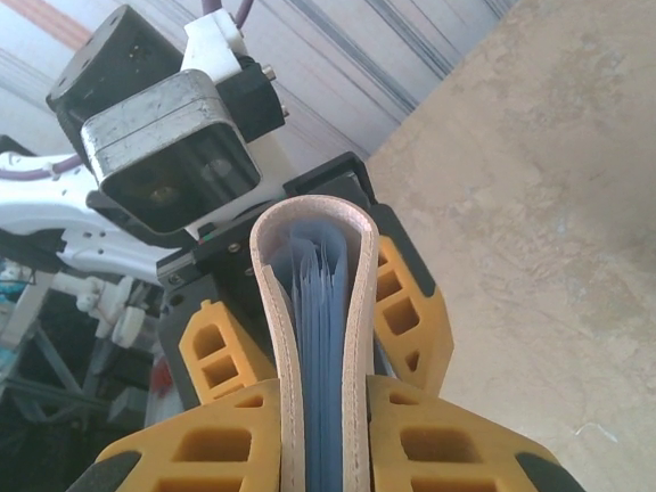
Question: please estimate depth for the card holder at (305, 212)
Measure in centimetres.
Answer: Maybe 10.1 centimetres.

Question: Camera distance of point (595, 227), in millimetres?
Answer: Depth: 373 millimetres.

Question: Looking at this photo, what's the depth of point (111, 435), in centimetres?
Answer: Around 284.6 centimetres.

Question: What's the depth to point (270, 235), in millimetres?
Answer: About 101 millimetres.

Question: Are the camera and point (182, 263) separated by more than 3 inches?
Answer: yes

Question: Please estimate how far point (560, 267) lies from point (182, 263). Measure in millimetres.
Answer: Best guess: 325 millimetres.

